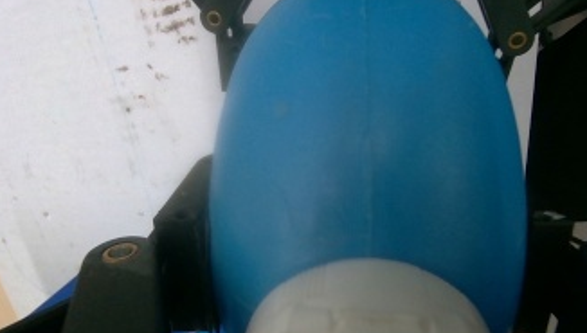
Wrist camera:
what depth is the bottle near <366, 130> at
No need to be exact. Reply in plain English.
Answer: It's about 0.07 metres away.
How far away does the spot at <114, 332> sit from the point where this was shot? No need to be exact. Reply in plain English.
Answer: Roughly 0.06 metres.
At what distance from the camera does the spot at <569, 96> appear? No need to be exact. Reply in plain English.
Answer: Approximately 0.37 metres.
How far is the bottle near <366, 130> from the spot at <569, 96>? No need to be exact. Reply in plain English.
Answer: Roughly 0.41 metres.
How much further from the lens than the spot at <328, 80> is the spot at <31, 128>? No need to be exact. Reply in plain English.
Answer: Roughly 0.27 metres.
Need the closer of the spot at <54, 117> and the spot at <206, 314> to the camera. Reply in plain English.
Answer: That's the spot at <206, 314>.
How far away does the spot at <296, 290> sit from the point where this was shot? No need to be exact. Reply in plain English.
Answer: 0.06 metres or so.
